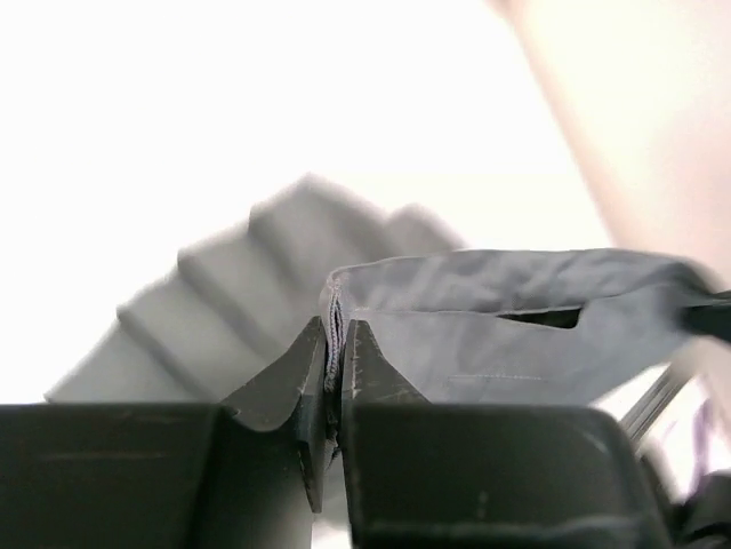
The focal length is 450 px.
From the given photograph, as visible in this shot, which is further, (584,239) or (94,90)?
(584,239)

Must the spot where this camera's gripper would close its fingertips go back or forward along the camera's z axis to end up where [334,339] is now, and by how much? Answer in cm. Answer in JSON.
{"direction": "back", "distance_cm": 2.4}

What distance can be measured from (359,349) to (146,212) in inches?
11.57

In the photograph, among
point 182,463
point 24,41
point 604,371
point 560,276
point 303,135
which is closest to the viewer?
point 182,463

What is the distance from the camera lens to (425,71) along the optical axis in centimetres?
59.7

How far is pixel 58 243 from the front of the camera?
0.307 meters

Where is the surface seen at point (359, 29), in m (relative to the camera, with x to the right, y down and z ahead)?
(0.003, -0.310, 0.553)

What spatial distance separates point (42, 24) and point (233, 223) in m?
0.212

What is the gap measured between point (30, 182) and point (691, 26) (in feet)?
2.383

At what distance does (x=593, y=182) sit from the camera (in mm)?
702

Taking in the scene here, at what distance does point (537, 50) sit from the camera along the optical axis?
705 mm

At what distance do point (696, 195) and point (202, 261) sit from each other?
64.1 centimetres

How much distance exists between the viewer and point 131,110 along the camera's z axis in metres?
0.365

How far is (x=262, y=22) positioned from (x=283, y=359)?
0.476 meters

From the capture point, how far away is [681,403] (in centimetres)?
66.0

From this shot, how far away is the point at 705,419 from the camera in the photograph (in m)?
0.680

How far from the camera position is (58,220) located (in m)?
0.311

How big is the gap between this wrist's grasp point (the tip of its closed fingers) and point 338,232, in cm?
28.7

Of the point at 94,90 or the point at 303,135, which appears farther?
the point at 303,135

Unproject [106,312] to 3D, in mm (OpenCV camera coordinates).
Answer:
(-174, 24, 309)

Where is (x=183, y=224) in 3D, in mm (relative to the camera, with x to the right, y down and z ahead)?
(-139, -43, 358)

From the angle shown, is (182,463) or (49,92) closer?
(182,463)

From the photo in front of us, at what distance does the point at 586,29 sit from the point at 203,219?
616mm

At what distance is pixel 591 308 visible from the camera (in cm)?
28.8

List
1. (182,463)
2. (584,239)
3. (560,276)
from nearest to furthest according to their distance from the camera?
(182,463) → (560,276) → (584,239)

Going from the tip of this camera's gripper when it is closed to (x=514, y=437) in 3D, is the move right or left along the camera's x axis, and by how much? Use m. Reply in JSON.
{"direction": "right", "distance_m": 0.016}

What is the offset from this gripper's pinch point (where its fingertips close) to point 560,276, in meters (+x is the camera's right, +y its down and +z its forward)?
(0.127, -0.018, 0.117)
